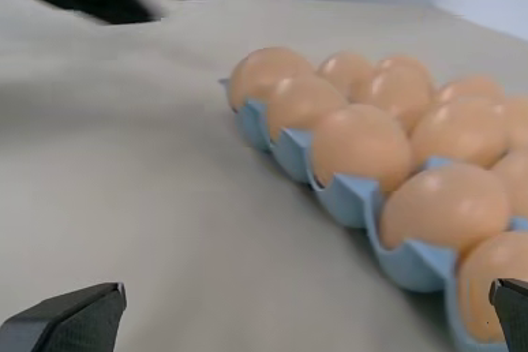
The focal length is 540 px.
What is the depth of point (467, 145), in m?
0.242
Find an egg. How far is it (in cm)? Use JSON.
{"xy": [360, 141], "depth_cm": 22.1}
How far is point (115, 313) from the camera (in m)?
0.097
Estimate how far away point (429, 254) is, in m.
0.182
